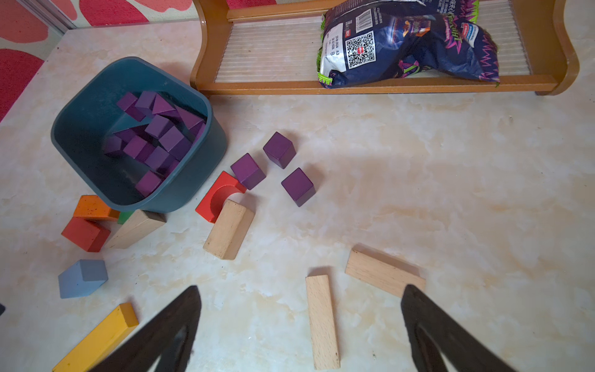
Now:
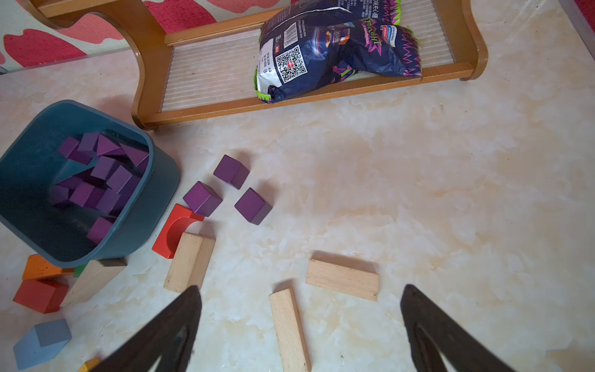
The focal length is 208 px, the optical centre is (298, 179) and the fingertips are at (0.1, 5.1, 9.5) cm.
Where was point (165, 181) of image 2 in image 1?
[213, 149]
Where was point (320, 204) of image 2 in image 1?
[367, 198]
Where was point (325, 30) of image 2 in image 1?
[404, 20]
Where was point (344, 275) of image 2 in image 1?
[387, 272]
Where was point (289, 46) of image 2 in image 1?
[362, 31]
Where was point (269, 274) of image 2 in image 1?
[305, 257]
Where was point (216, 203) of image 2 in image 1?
[260, 179]
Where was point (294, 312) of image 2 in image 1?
[330, 300]
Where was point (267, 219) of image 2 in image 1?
[308, 203]
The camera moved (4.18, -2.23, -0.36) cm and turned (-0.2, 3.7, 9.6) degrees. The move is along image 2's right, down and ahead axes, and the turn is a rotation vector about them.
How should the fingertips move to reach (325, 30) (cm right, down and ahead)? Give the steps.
Same point in image 1: (404, 20)
Lens distortion: small
Without the rotation = (404, 20) rotated by (0.2, -3.7, -9.6) degrees = (361, 9)
Parallax in x = 361 - 325 = 36 px
Pixels from centre = 361 - 298 = 63 px
Depth = (focal length * move right - pixels from centre * move ahead) / parallax = (208 * 4.18 - 63 * (-0.36)) / 36 = (869.44 - (-22.68)) / 36 = 892.12 / 36 = 24.8 cm
Right of the camera: about 3.2 cm
Down from the camera: about -16.5 cm
From the fingertips = (right, down, depth) - fingertips = (3.2, -16.5, 24.8) - (0.1, 5.1, 9.5) = (3.1, -21.6, 15.3) cm
Between the fingers? no
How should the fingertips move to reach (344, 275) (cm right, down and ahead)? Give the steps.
Same point in image 1: (387, 272)
Lens distortion: small
Without the rotation = (387, 272) rotated by (0.2, -3.7, -9.6) degrees = (385, 254)
Parallax in x = 385 - 344 = 41 px
Pixels from centre = 385 - 298 = 87 px
Depth = (focal length * move right - pixels from centre * move ahead) / parallax = (208 * 4.18 - 87 * (-0.36)) / 41 = (869.44 - (-31.32)) / 41 = 900.76 / 41 = 22.0 cm
Right of the camera: about 4.9 cm
Down from the camera: about 9.4 cm
From the fingertips = (right, down, depth) - fingertips = (4.9, 9.4, 22.0) - (0.1, 5.1, 9.5) = (4.8, 4.3, 12.5) cm
Between the fingers? no
